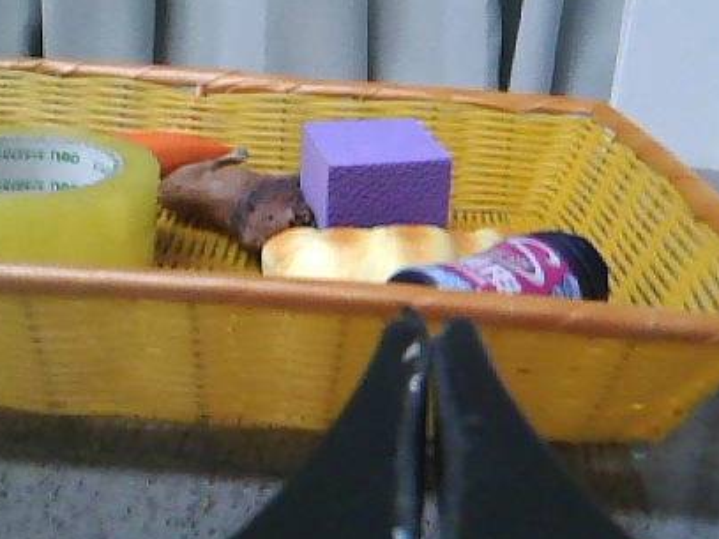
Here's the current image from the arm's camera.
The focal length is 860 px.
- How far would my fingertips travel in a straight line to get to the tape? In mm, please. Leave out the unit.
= 255
